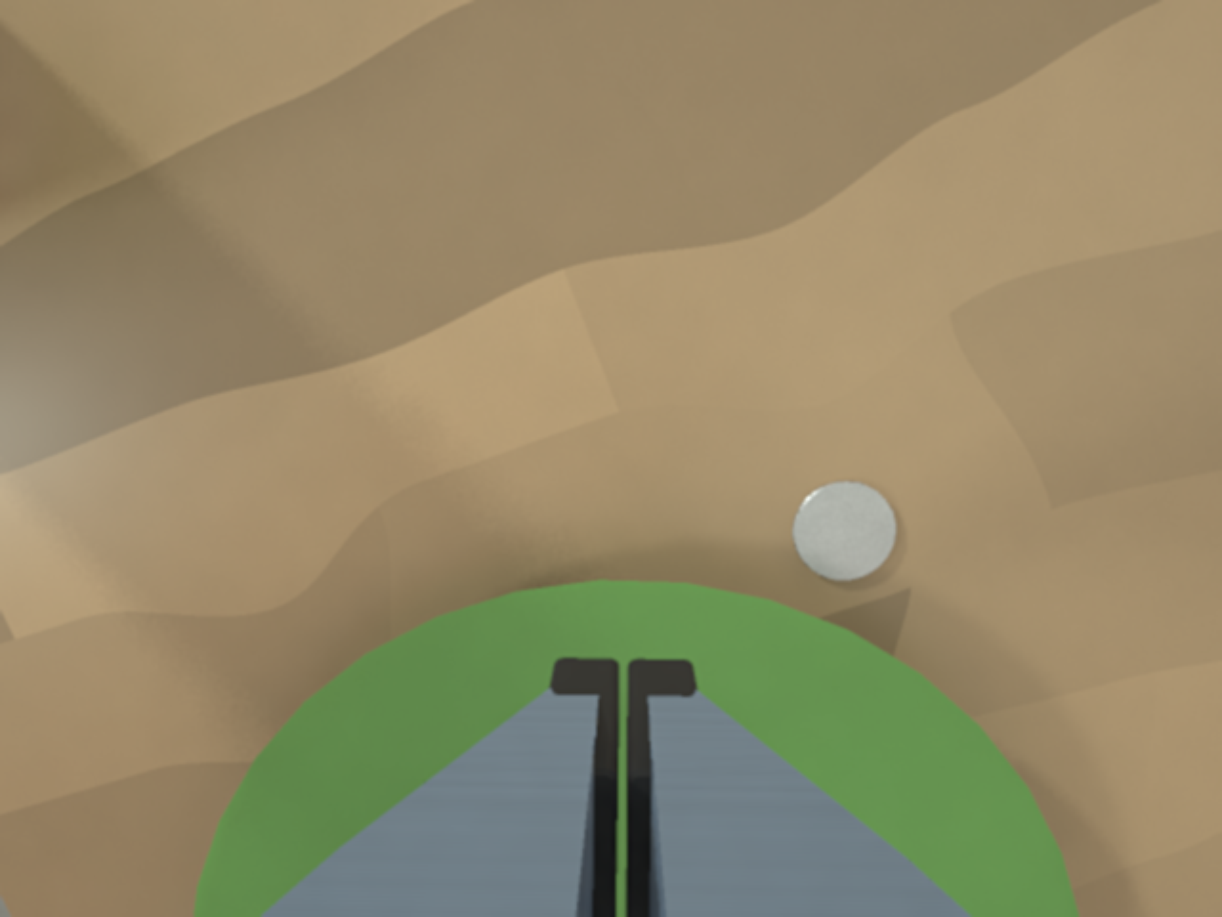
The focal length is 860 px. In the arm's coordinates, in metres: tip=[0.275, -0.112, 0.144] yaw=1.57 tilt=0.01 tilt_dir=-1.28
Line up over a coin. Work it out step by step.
Coin: at (844, 530)
Where the gripper would land: (628, 590)
Offset right in the picture: about 0.046 m
Offset up in the picture: about 0.008 m
Picture right, in the arm's axes = (cos(yaw), sin(yaw)) = (cos(1.57), sin(1.57)) = (0.001, 1.000)
Picture up, in the arm's axes = (-sin(yaw), cos(yaw)) = (-1.000, 0.001)
Move = offset right * picture right + offset up * picture up = 0.046 * (0.001, 1.000) + 0.008 * (-1.000, 0.001) = (-0.008, 0.046) m
Goal = tip + move = (0.275, -0.112) + (-0.008, 0.046) = (0.267, -0.066) m
Length of the move = sqrt((-0.008)^2 + 0.046^2) = 0.047 m
Lined up before moving (within 0.02 m)? 0.047 >= 0.02, so no
